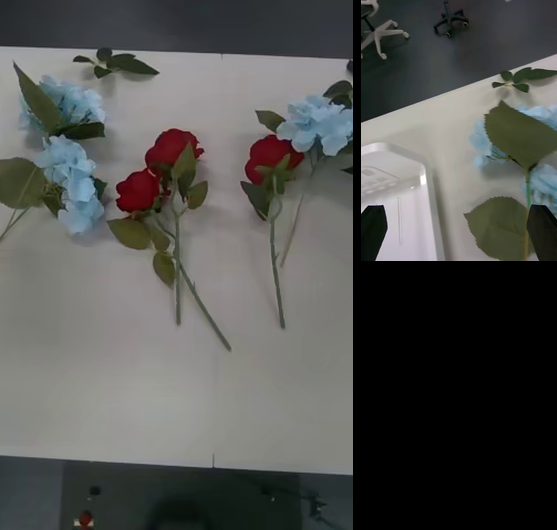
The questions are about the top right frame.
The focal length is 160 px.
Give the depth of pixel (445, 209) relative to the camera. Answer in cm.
27.9 cm
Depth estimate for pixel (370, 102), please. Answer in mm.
1617 mm
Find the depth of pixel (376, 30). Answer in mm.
1931 mm
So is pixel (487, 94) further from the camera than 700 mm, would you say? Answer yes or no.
no
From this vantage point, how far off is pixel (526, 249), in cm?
22.4 cm
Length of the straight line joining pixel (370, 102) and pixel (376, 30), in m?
0.998 m
